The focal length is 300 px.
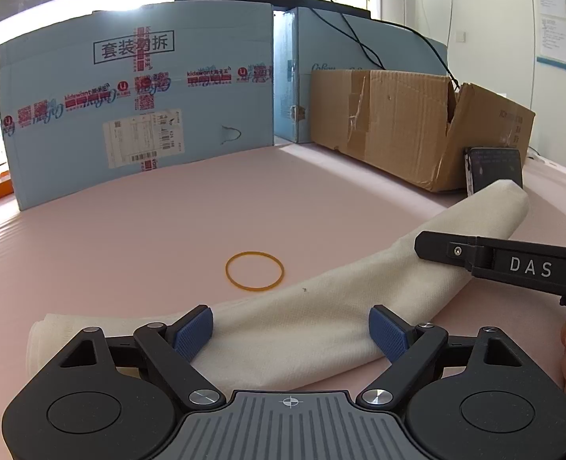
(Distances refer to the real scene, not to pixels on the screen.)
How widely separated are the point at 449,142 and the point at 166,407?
0.333 metres

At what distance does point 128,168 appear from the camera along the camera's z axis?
41.5 centimetres

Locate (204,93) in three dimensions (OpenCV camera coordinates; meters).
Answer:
(-0.128, -0.221, 0.431)

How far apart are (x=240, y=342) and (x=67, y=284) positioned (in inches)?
6.40

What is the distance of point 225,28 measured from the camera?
394mm

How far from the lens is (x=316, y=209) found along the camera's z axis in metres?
0.300

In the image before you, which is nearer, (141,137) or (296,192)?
(296,192)

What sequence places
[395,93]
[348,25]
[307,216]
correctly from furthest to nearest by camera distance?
[348,25] > [395,93] > [307,216]

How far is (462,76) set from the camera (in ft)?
5.441

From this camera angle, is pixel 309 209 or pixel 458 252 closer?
pixel 458 252

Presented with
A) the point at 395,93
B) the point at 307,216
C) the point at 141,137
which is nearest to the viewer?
the point at 307,216

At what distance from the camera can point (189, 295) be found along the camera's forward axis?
7.32 inches

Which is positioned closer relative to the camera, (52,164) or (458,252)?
(458,252)

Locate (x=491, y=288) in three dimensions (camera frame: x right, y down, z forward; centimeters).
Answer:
(15.3, 4.2, 17.4)

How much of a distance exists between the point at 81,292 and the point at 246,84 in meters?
0.412

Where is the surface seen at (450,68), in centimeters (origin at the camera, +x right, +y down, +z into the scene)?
(124.4, -123.0, 170.7)

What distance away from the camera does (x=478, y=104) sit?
0.820 feet

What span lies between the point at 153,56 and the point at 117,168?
18.3cm

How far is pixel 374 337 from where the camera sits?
12.7 cm

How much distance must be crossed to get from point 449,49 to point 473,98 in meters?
2.139

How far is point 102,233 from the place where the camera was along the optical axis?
0.856 feet

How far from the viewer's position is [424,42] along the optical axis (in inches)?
22.19
